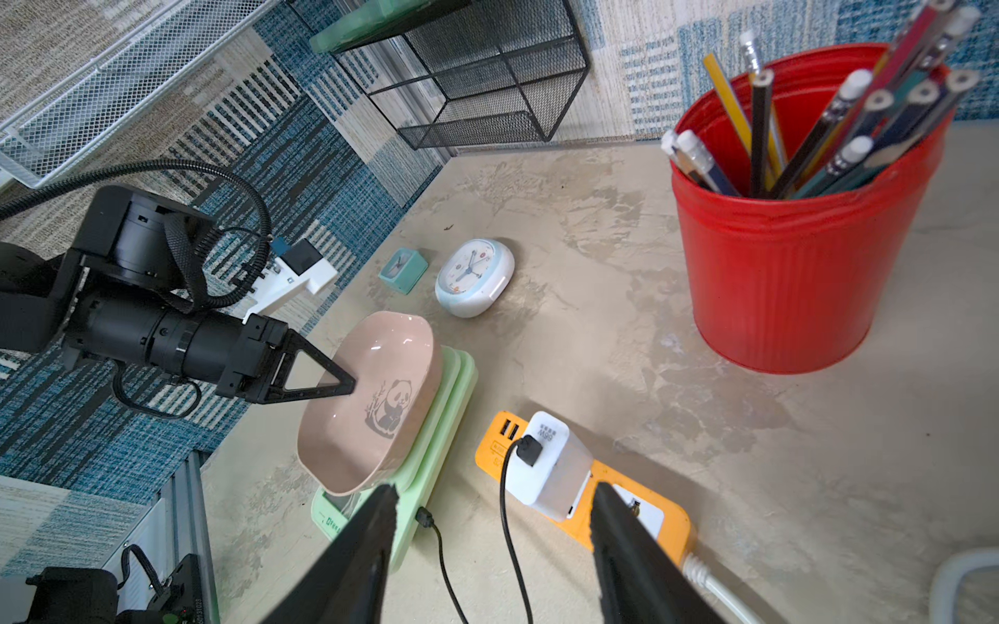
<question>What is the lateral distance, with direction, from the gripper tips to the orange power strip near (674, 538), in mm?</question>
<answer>right 104 mm</answer>
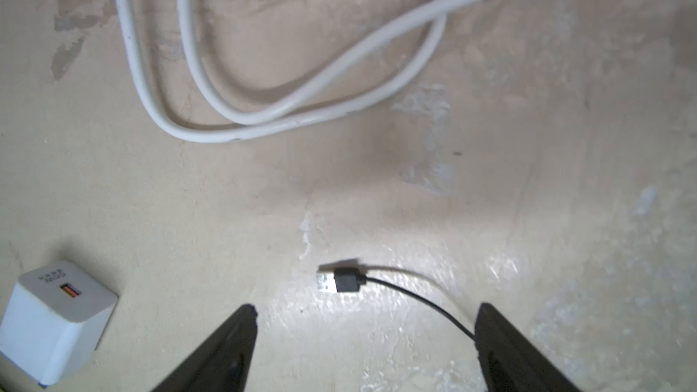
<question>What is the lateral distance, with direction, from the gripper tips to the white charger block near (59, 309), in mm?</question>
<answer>left 194 mm</answer>
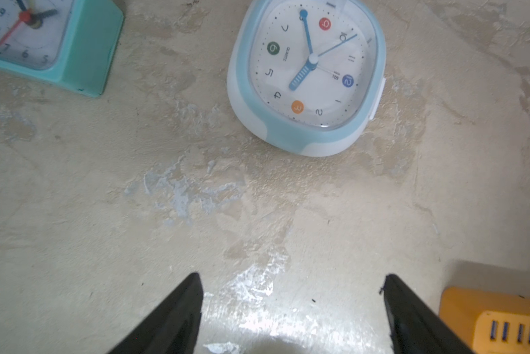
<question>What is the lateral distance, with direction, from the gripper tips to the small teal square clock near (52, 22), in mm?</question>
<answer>left 134 mm</answer>
